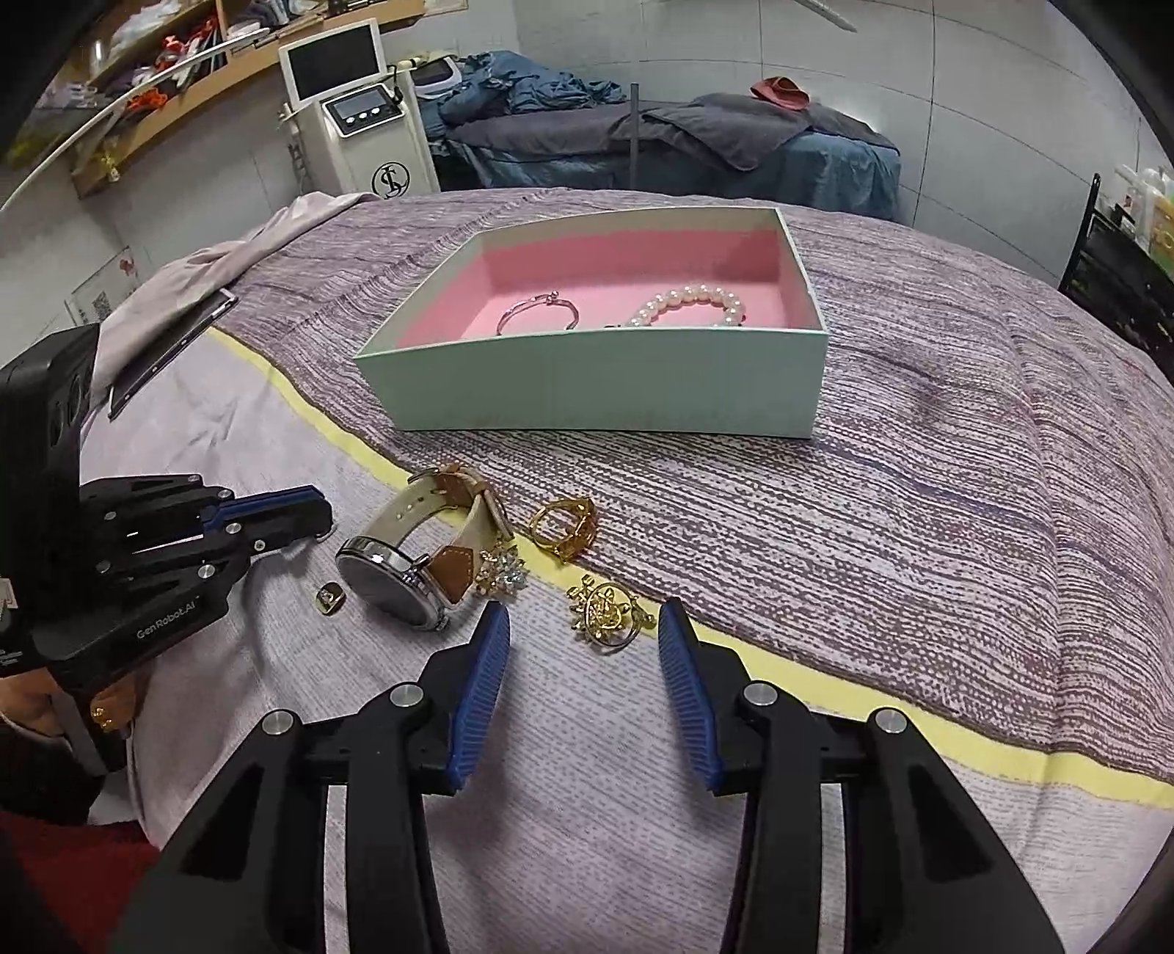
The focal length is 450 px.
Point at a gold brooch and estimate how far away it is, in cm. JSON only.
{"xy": [605, 610], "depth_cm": 13.4}
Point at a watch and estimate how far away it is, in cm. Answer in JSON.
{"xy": [417, 591], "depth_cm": 12.5}
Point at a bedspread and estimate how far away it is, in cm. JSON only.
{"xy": [960, 551], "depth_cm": 11.6}
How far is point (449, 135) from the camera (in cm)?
134.8
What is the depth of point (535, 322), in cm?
25.8
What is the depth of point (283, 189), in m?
1.17
